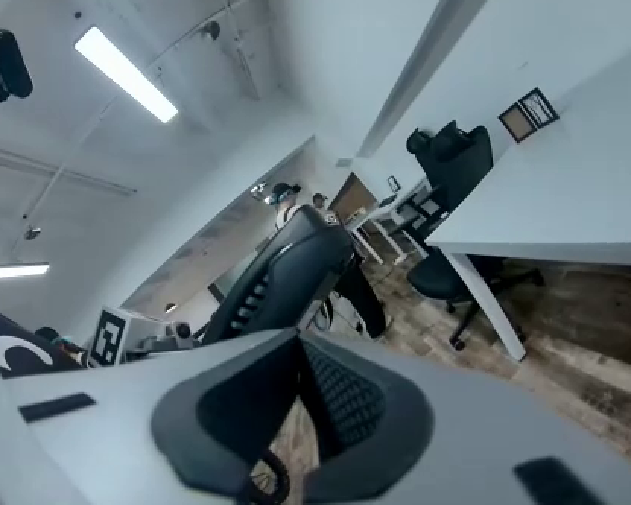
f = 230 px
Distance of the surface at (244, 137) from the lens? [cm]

About 293.2 centimeters.

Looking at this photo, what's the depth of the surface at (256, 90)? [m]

About 2.602 meters.

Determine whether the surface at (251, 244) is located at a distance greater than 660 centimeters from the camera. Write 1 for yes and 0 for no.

0

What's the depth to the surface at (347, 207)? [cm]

About 396.2 centimeters.

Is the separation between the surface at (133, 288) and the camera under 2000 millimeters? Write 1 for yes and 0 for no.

0

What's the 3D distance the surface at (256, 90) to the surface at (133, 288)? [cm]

About 355.7 centimeters.

